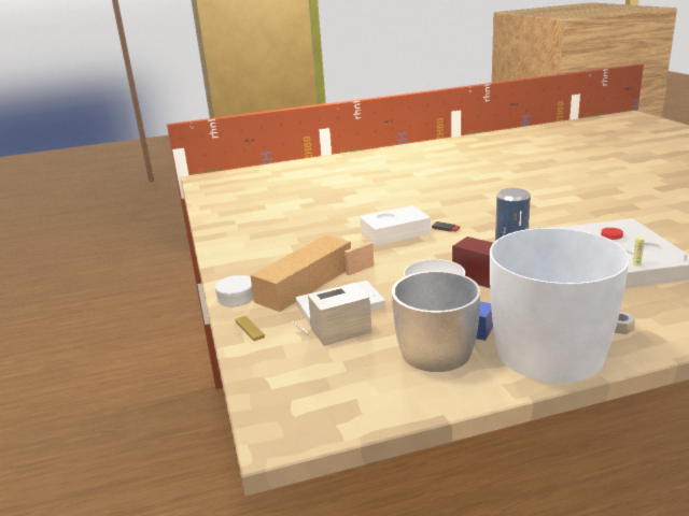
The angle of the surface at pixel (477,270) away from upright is 0°.
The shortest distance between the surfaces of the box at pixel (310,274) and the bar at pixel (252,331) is 4.2 cm.
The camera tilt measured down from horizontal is 25°.
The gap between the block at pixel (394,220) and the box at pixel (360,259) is 8.1 cm.
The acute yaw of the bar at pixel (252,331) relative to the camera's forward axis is 30°.
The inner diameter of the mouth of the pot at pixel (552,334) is 15.9 cm.
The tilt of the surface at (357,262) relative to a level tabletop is 90°.
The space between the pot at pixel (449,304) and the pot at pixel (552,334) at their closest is 1.3 cm.
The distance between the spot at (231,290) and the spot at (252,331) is 10.7 cm.
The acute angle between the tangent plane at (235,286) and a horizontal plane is 1°.
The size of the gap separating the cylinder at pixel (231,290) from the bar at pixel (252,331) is 4.3 cm.
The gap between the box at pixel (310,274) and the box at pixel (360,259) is 0.7 cm.
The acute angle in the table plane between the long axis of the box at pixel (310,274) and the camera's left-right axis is 51°.
